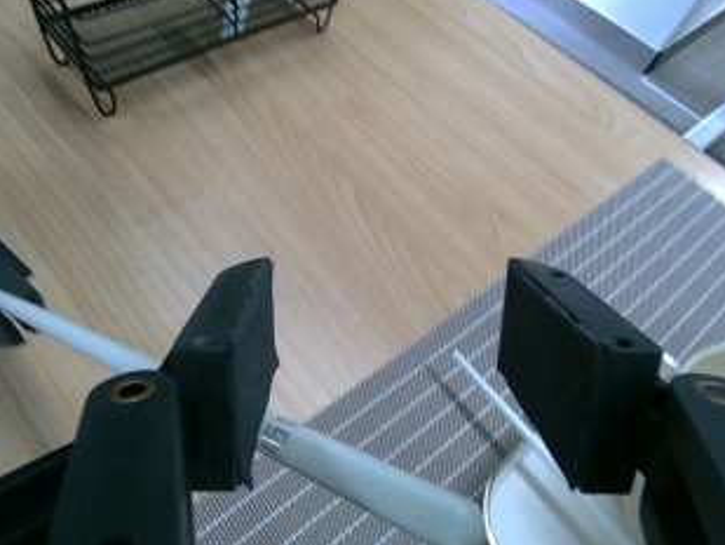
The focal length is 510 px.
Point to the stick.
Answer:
(83, 337)

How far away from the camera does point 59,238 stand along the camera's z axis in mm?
280

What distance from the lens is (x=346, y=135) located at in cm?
36.1

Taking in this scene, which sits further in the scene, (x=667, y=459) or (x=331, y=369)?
(x=331, y=369)

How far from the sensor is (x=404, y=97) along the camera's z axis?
1.294ft

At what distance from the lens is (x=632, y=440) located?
75 mm

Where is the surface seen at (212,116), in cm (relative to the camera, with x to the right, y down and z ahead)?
(-10.5, -10.9, 35.0)

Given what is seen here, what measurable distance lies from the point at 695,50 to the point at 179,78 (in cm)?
192.8

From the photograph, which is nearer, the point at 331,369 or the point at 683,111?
the point at 331,369

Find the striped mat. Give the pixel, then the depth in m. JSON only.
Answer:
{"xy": [669, 271], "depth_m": 0.343}

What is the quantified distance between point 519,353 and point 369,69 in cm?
35.9

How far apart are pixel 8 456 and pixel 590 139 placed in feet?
1.401

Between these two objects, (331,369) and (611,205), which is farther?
(611,205)

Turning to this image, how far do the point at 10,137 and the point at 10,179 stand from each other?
36 millimetres

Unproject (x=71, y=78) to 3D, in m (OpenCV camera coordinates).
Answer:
(-0.205, -0.137, 0.348)

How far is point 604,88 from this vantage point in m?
0.447

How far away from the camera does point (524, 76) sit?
43.7 cm

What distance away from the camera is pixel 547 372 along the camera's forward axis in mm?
86

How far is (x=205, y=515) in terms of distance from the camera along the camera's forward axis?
22.0cm
